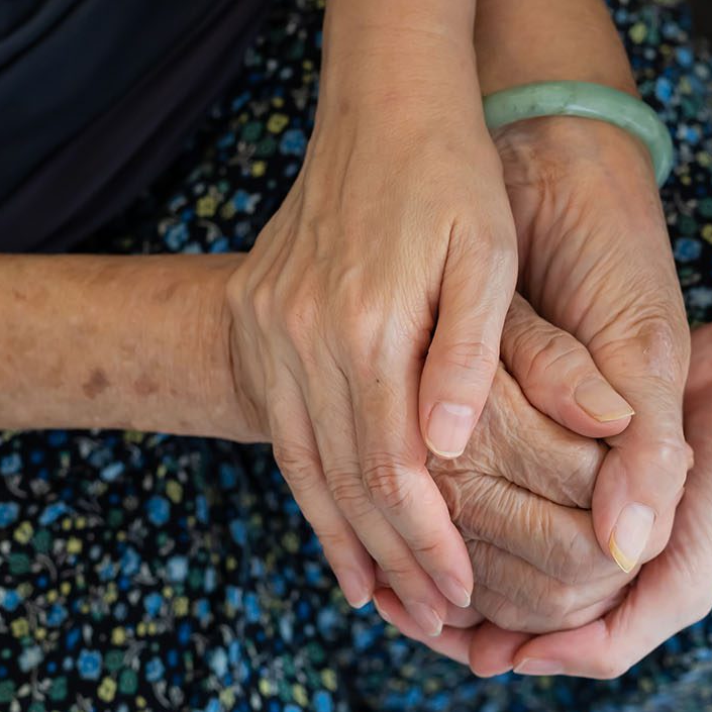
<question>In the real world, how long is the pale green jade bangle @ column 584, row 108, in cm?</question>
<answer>6 centimetres</answer>
